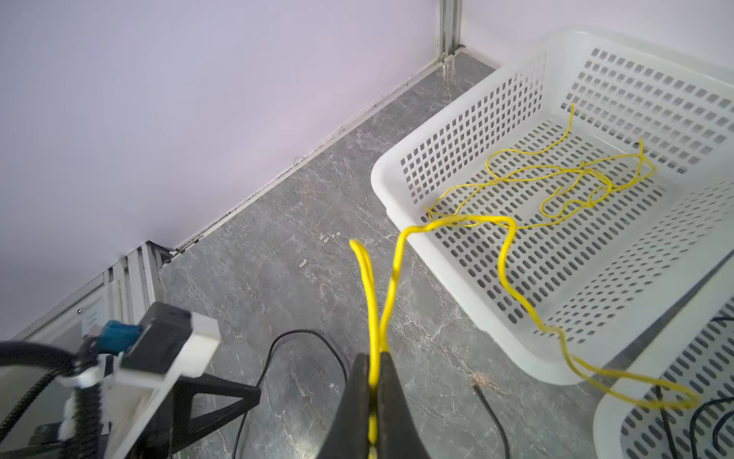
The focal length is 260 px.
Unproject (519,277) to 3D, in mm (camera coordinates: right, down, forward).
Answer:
(180, 64, 311)

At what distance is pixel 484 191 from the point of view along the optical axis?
37.2 centimetres

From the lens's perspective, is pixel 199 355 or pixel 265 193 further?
pixel 265 193

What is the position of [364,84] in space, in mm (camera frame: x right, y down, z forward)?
(-12, -259, 522)

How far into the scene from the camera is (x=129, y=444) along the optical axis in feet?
0.517

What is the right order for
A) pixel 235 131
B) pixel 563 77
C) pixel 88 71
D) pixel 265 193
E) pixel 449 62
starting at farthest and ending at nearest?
pixel 449 62 > pixel 265 193 > pixel 235 131 > pixel 563 77 > pixel 88 71

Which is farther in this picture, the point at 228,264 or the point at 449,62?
the point at 449,62

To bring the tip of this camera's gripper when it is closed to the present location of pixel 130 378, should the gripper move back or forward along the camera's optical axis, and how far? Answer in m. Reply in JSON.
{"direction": "forward", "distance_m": 0.062}

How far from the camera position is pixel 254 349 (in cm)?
35.5

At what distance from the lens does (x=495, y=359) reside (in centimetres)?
28.7

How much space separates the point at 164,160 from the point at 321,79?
28.8 cm

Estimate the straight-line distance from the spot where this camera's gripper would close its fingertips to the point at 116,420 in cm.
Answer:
18.7

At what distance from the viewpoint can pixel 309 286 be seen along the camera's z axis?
378 millimetres

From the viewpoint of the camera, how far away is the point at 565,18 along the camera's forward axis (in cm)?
37.5

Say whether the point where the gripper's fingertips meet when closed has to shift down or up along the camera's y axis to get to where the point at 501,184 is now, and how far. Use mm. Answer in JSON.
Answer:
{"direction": "up", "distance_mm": 100}

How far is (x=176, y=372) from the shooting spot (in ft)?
0.557

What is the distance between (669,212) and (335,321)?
41.2 cm

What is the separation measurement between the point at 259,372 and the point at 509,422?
0.299 m

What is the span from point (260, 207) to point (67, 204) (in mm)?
264

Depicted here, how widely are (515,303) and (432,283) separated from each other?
0.097 m

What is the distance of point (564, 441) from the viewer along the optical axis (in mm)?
246

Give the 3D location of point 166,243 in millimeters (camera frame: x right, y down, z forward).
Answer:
(-408, 42, 511)

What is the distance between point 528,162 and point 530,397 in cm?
28.1

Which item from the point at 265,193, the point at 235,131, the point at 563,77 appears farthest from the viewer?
the point at 265,193

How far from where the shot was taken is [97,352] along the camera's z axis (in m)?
0.150

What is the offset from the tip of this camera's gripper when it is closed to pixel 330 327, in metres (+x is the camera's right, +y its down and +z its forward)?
(-0.054, 0.084, 0.250)

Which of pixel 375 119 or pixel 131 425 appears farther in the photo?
pixel 375 119
